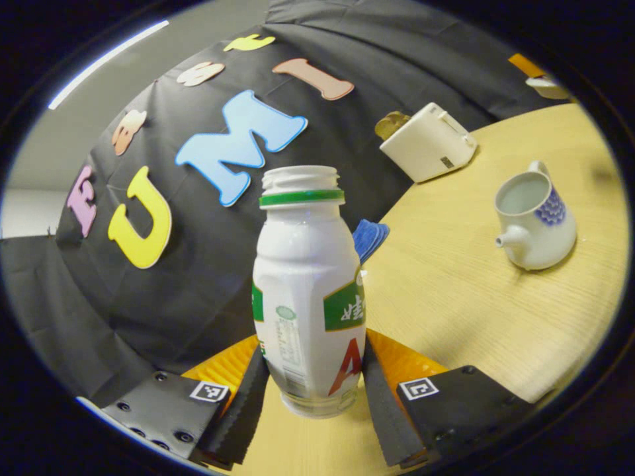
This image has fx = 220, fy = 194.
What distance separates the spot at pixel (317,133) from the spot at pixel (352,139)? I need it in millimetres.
Close to 113 mm.
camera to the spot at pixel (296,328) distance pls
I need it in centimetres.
Estimated at 8.4 cm.
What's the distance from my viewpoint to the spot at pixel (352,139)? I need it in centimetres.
Depth: 58.9 cm.
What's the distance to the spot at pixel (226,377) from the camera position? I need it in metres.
About 0.073 m from the camera.
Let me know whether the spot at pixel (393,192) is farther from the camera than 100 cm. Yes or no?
no
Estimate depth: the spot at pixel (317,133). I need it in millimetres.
It's 582 mm away.
